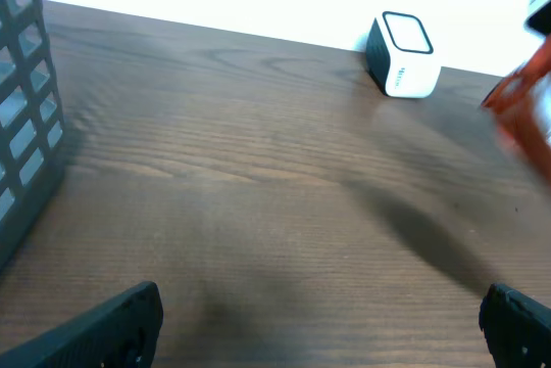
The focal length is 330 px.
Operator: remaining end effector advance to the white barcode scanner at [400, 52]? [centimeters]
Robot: About 43.0 cm along the axis.
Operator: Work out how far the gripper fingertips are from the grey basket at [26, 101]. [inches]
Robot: Approximately 8.5 in.
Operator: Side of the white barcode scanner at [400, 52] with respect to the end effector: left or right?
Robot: right
